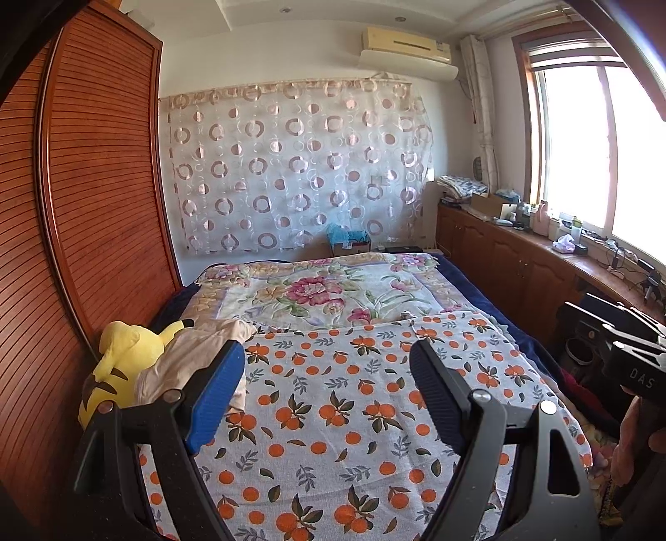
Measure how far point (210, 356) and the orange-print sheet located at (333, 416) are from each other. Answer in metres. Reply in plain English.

Taking depth into account, point (210, 356) and the orange-print sheet located at (333, 416) are 0.195 metres apart.

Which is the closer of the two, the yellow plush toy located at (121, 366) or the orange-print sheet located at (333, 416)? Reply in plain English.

The yellow plush toy located at (121, 366) and the orange-print sheet located at (333, 416) differ in depth, and the closer of them is the orange-print sheet.

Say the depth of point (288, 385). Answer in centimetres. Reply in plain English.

The camera is separated from point (288, 385) by 37.4 centimetres.

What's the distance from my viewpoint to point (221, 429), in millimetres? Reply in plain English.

In camera coordinates, point (221, 429) has a depth of 290 millimetres.

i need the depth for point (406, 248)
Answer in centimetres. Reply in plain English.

The depth of point (406, 248) is 215.3 centimetres.

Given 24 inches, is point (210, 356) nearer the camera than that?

Yes.

